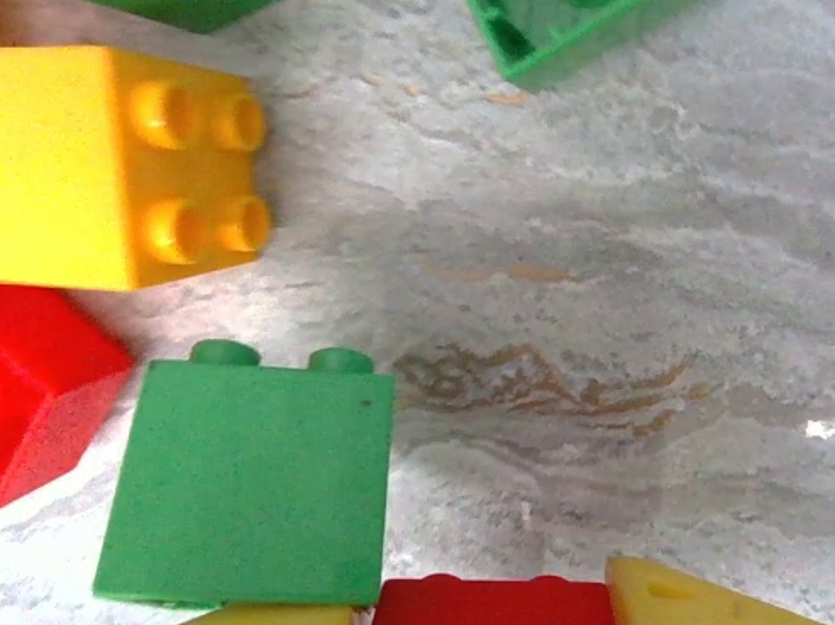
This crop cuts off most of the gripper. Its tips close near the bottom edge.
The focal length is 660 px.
Operator: How far apart are the jaw tips and the red oblong plastic brick at (31,371)?
Robot: 8 centimeters.
Operator: How far does the yellow oblong plastic brick at (95,163) lie from the point of view of this shot?
Robot: 9 centimeters.
Operator: Aligning with the green plastic brick at (253,488). Lateral correction? Vertical correction?
Robot: 3 centimeters to the left, 2 centimeters up.
Operator: hmm, the yellow oblong plastic brick at (95,163)... left of my hand or right?
Robot: Left.
Operator: Gripper-frame vertical error to the yellow oblong plastic brick at (95,163)?
Robot: 6 centimeters up.
